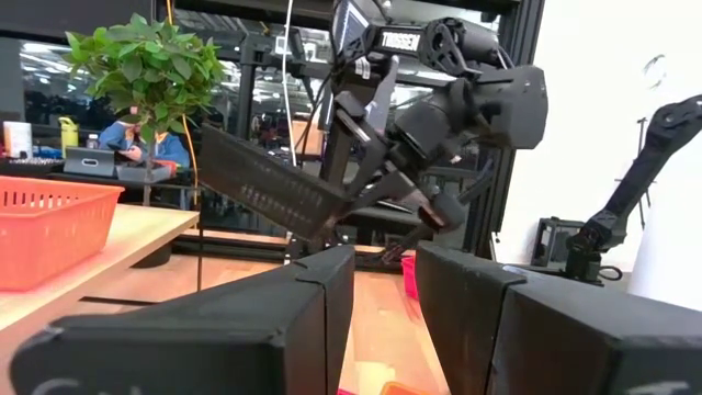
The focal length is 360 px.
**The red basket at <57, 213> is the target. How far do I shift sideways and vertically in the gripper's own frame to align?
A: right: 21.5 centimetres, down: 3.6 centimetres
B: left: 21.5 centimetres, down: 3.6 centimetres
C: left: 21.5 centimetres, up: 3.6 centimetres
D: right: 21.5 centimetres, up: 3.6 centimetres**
B

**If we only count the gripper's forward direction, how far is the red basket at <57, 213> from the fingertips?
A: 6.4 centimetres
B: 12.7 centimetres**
B

